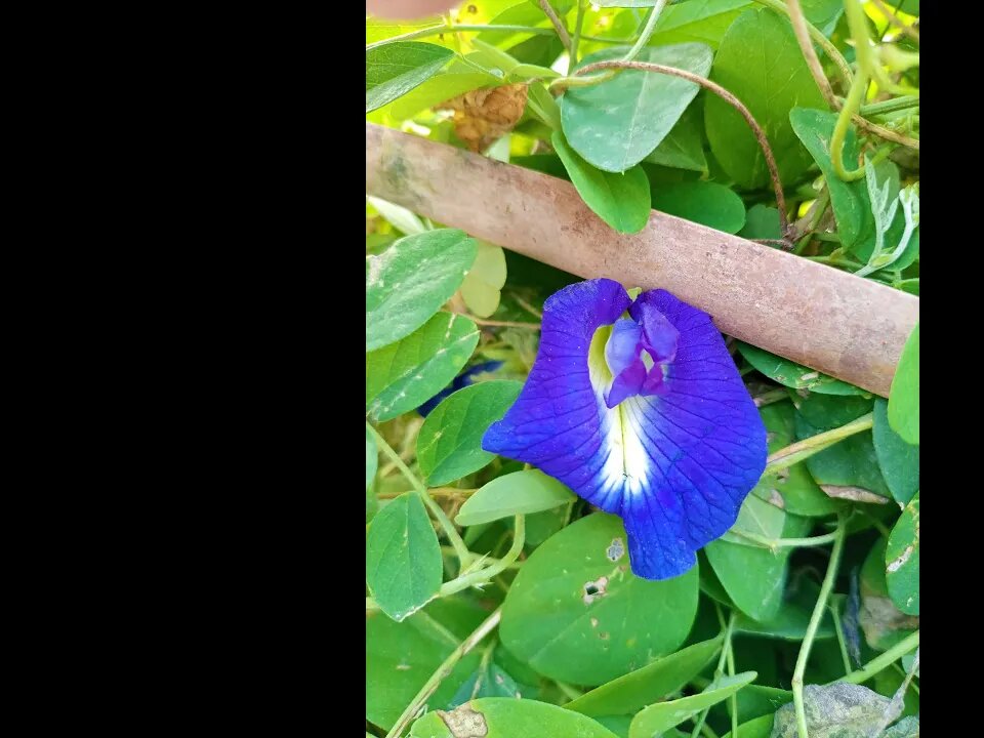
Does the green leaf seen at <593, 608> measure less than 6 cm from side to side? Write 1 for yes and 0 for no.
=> 1
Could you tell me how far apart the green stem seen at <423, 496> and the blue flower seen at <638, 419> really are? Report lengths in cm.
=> Roughly 4.0 cm
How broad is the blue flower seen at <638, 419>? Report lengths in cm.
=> Roughly 4.8 cm
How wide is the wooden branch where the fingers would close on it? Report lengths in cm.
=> Roughly 1.2 cm
